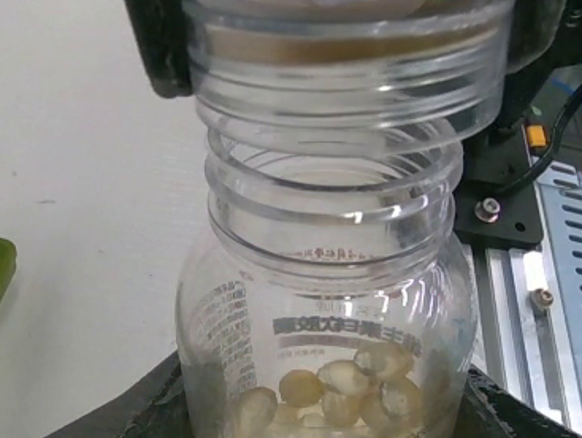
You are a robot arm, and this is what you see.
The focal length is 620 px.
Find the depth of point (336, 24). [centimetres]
The camera is 6.3 centimetres from point (336, 24).
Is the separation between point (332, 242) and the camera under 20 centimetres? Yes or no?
yes
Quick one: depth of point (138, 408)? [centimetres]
It's roughly 10.1 centimetres from the lens.
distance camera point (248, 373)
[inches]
I'd estimate 3.6 inches.
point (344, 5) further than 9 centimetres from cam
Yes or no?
no
